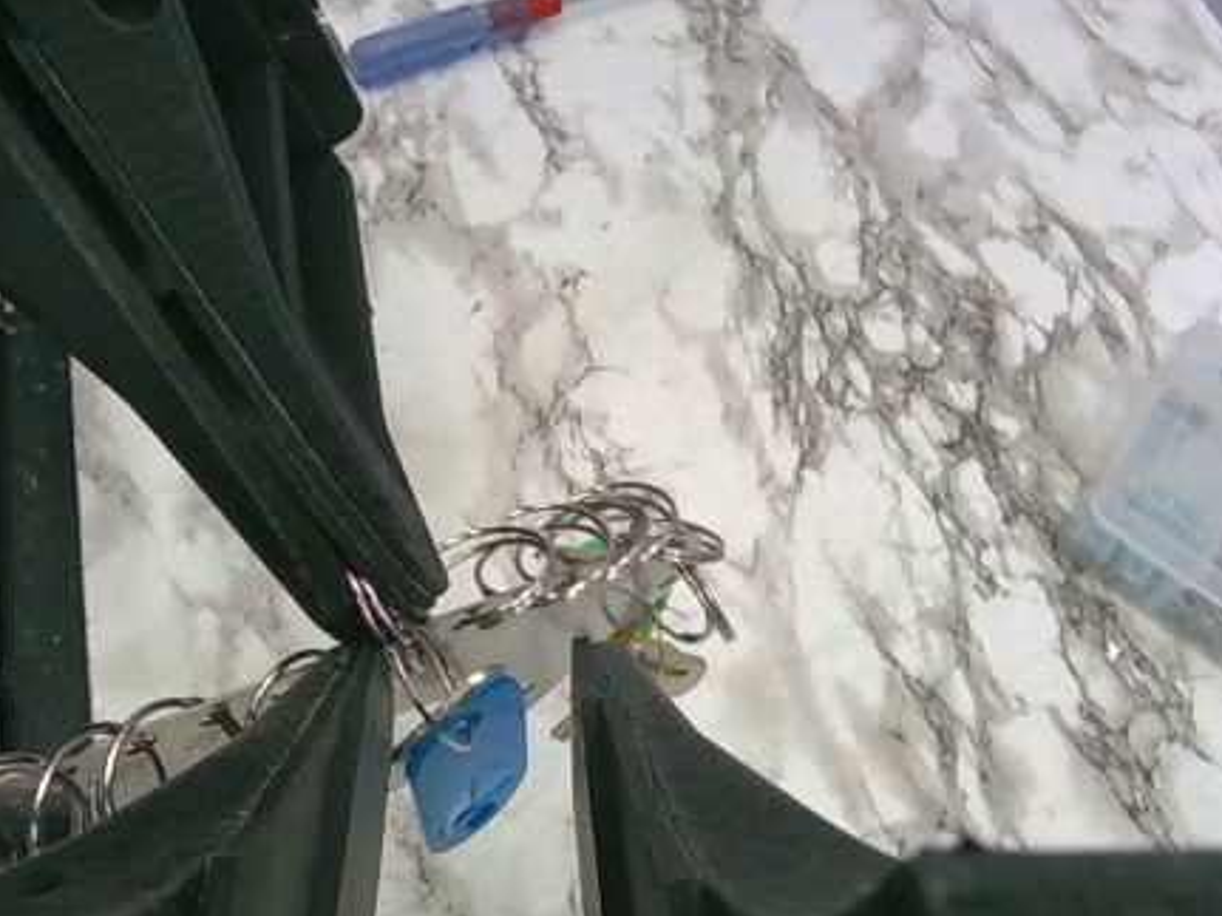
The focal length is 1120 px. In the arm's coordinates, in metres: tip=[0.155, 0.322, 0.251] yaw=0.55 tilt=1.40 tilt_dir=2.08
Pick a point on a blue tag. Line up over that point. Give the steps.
Blue tag: at (480, 735)
Where the gripper would land: (465, 705)
Offset right in the image: about 0.004 m
Offset up in the image: about -0.001 m
Image right, in the arm's axes = (cos(yaw), sin(yaw)) = (cos(0.55), sin(0.55)) = (0.853, 0.523)
Image up, in the arm's axes = (-sin(yaw), cos(yaw)) = (-0.523, 0.853)
Move = offset right * image right + offset up * image up = 0.004 * (0.853, 0.523) + (-0.001) * (-0.523, 0.853) = (0.004, 0.001) m
Goal = tip + move = (0.155, 0.322) + (0.004, 0.001) = (0.159, 0.323) m
Length of the move = sqrt(0.004^2 + 0.001^2) = 0.004 m
Lined up before moving (within 0.02 m)? 0.004 < 0.02, so yes
